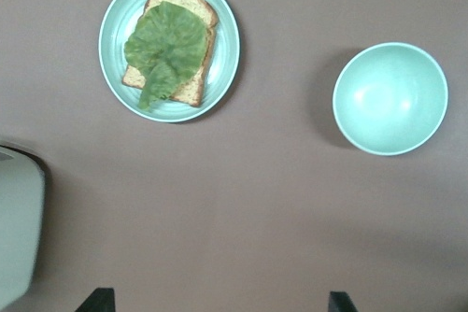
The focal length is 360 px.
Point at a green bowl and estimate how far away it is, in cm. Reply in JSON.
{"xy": [390, 92], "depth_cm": 47.7}
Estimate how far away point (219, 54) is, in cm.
50.0
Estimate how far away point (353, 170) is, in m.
0.51
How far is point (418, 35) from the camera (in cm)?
47.2
